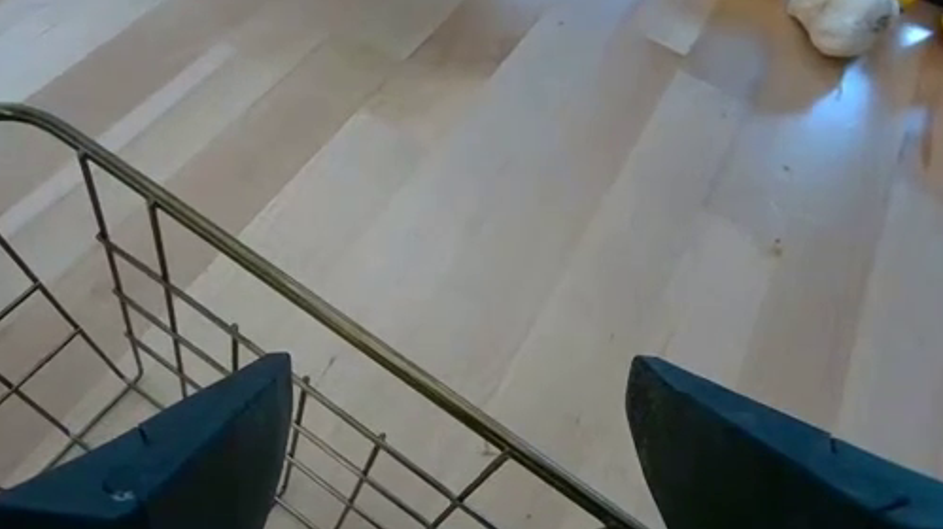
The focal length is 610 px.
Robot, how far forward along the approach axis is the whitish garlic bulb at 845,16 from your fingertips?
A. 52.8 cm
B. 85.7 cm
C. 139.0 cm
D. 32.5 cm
D. 32.5 cm

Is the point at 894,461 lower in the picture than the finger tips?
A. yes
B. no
A. yes

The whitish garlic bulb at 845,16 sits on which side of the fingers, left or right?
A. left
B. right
B. right

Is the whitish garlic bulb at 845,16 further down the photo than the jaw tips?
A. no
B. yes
A. no

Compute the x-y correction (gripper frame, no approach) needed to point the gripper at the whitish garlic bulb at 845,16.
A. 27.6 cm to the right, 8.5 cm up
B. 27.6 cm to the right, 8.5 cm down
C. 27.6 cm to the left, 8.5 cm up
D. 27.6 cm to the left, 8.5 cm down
A. 27.6 cm to the right, 8.5 cm up

